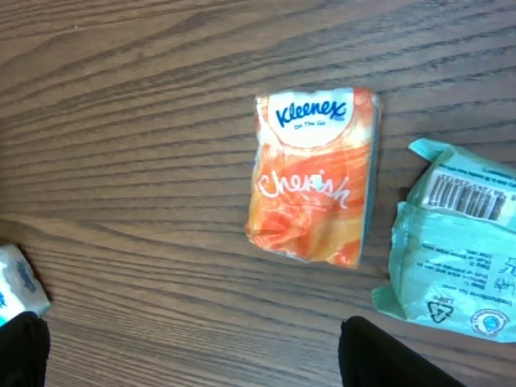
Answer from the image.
Would an on-camera flash light the packet at <0, 290> more strongly than the orange pack at <314, 125>? -> No
Copying the photo's arrangement of the packet at <0, 290> and the teal wipes pack at <496, 262> onto a shelf, which side would the teal wipes pack at <496, 262> occupy, right or left? -> Right
Pushing it away from the image centre, which direction does the teal wipes pack at <496, 262> go: right or left? -> Right
For an observer opposite the camera and looking at it, does the packet at <0, 290> appear to the right of the orange pack at <314, 125>? -> Yes
In a depth image where larger numbers mean farther from the camera, which would have the smaller value, the orange pack at <314, 125> or the packet at <0, 290>? -> The orange pack
